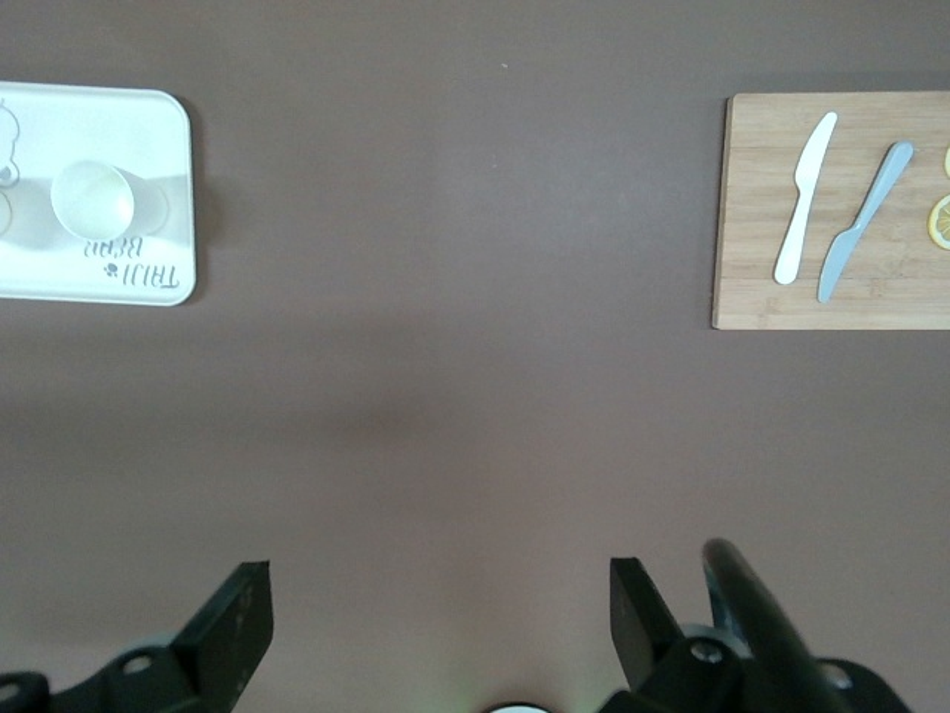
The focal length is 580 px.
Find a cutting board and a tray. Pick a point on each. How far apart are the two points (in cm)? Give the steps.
Cutting board: at (895, 278), depth ~ 60.7 cm
Tray: at (54, 125), depth ~ 59.6 cm
Offset in the image plane ~ 90.4 cm
Depth offset = 60.7 - 59.6 = 1.1 cm
Straight-line distance = sqrt(offset in the image plane**2 + depth offset**2) = sqrt(90.4**2 + 1.1**2) = 90.4 cm
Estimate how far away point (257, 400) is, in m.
0.652
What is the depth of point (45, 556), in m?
0.692
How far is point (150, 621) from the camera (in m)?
0.706
